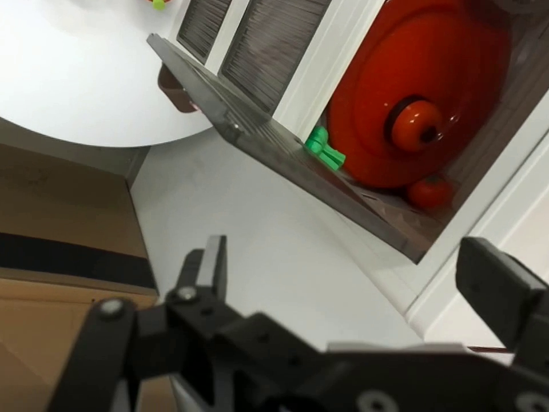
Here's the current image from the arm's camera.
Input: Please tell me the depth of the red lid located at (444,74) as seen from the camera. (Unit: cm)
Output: 51.9cm
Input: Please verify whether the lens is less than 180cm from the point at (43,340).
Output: yes
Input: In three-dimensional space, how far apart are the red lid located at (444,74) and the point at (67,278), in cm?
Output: 104.0cm
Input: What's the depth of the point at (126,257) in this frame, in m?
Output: 1.347m
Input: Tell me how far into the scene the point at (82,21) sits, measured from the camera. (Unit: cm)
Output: 82.3cm
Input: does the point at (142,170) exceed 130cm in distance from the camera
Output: yes
